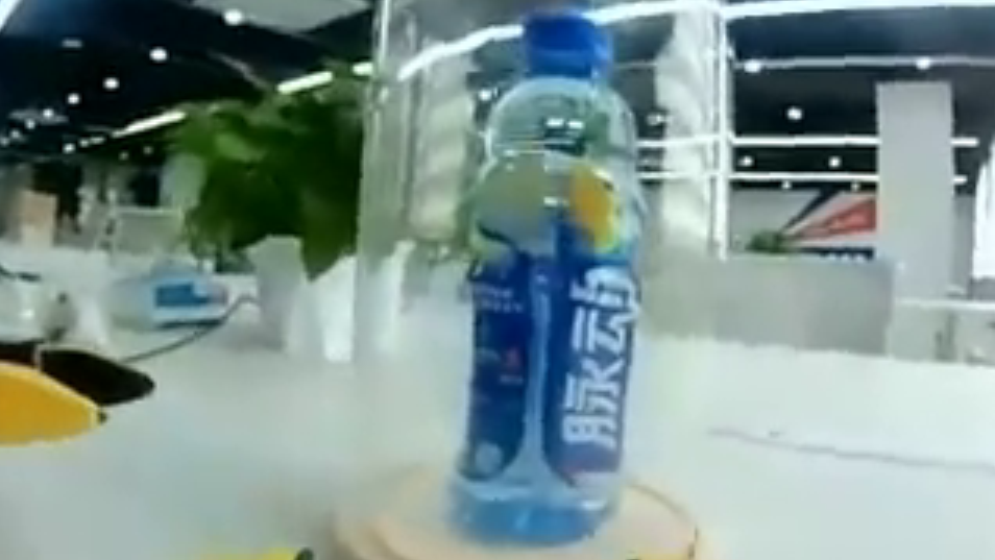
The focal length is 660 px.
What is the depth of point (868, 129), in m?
4.635
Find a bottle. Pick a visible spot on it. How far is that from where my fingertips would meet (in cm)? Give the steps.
Where the fingertips would meet: pixel (526, 511), depth ~ 12.8 cm
Bottle: pixel (558, 176), depth ~ 23.9 cm
Ahead = object depth - fingertip depth = 23.9 - 12.8 = 11.1 cm
Right of the fingertips ~ 2.0 cm
Down from the fingertips ~ -7.9 cm
Straight-line distance = sqrt(ahead**2 + right**2 + down**2) = sqrt(11.1**2 + 2.0**2 + (-7.9)**2) = 13.8 cm
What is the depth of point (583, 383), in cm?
23.9
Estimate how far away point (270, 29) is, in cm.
458.8
